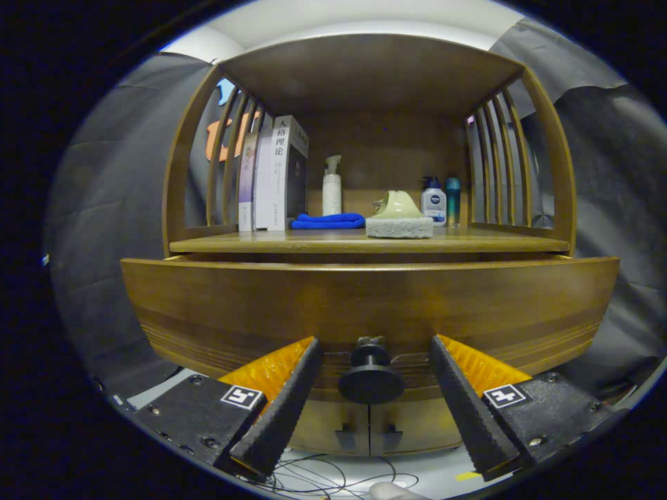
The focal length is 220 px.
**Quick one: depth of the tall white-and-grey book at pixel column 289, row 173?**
41.4 cm.

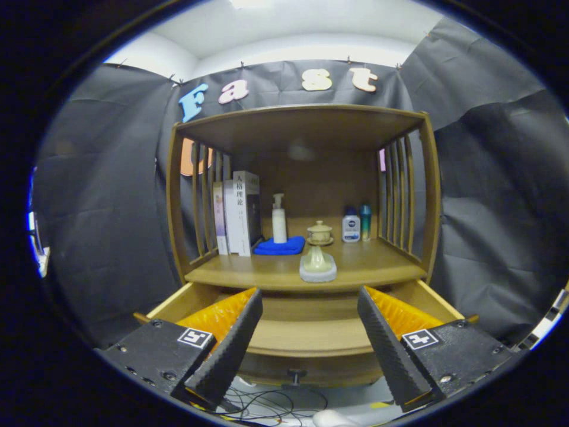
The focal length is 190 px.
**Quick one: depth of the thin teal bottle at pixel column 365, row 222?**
62.1 cm.

